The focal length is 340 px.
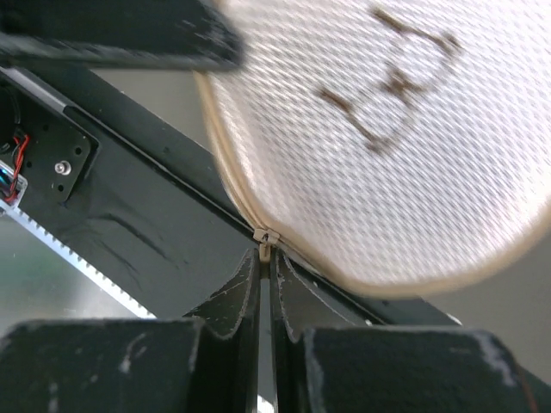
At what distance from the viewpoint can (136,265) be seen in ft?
1.018

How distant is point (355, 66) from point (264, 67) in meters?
0.034

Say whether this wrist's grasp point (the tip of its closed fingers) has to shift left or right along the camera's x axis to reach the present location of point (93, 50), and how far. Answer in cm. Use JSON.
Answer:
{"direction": "left", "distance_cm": 5.4}

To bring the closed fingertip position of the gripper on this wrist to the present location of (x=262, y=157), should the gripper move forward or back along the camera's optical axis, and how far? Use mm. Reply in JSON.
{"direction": "back", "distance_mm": 19}

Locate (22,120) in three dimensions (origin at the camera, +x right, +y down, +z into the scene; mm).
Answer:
(-237, -83, 313)

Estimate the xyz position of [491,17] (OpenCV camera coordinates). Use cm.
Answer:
(7.7, -6.9, 11.9)

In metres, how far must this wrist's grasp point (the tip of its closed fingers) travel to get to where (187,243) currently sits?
0.167

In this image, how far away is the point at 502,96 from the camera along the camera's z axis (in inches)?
4.91

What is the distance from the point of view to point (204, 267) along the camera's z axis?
0.296m

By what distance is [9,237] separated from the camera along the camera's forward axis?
0.340 meters

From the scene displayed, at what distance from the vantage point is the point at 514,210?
13.0 centimetres

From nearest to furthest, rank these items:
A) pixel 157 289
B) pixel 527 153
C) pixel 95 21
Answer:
pixel 95 21, pixel 527 153, pixel 157 289

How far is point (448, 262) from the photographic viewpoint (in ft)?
0.440

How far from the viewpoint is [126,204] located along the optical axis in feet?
1.007

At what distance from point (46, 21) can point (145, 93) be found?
0.203 m

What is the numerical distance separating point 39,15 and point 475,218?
16.4 cm

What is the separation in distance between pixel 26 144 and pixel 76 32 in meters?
0.273

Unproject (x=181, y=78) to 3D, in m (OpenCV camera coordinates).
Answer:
(-0.079, -0.110, 0.283)

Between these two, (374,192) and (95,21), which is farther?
(374,192)

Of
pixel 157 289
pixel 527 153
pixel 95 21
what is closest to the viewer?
pixel 95 21

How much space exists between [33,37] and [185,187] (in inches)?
8.15

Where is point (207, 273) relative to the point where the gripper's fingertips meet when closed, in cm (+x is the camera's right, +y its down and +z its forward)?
(-5.6, 3.6, 14.7)

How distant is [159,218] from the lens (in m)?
0.301

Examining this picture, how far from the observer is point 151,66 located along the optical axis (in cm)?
11.7

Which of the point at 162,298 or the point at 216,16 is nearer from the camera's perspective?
the point at 216,16

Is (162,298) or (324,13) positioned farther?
(162,298)

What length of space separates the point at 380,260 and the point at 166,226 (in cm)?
21.7
